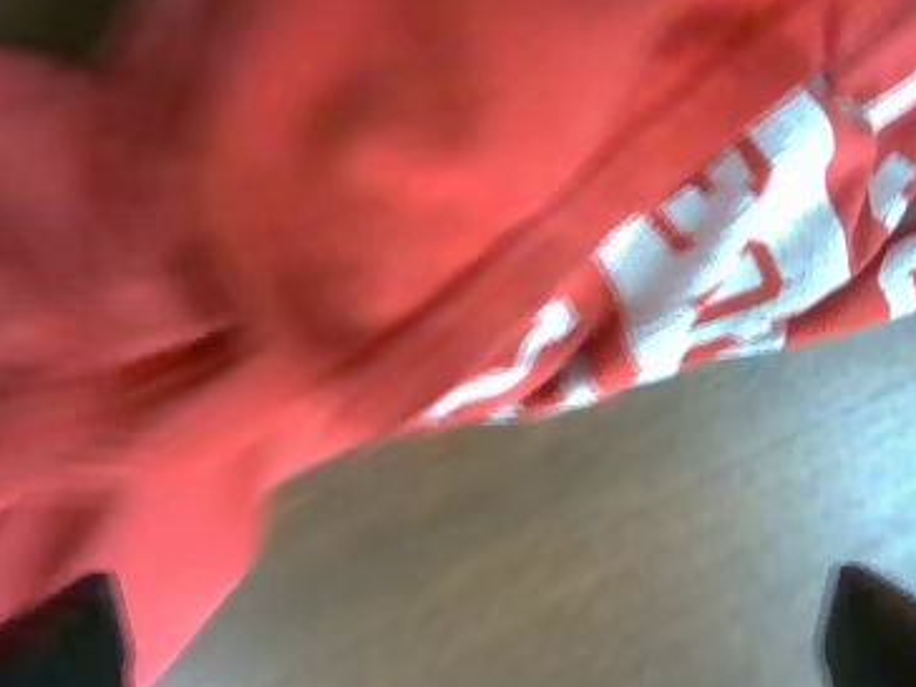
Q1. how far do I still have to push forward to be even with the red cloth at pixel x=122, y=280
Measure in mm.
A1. 80

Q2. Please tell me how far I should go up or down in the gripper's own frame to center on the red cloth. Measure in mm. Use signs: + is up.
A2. 8

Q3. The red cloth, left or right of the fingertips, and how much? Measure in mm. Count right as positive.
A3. -71

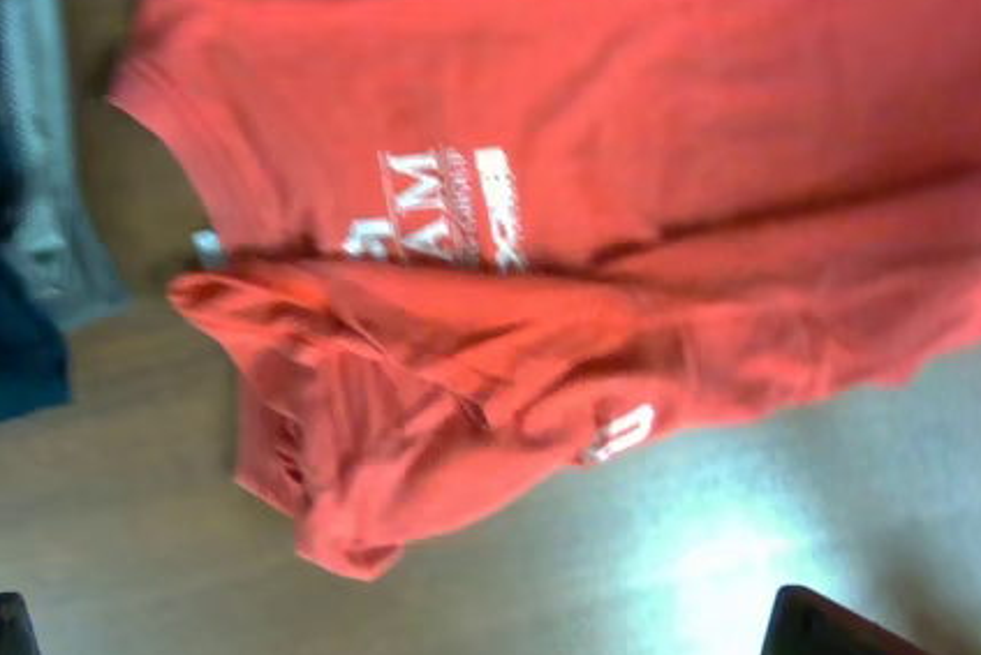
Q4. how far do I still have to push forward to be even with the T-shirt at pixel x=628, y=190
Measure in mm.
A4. 320

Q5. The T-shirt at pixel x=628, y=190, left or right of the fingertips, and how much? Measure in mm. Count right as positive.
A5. 115

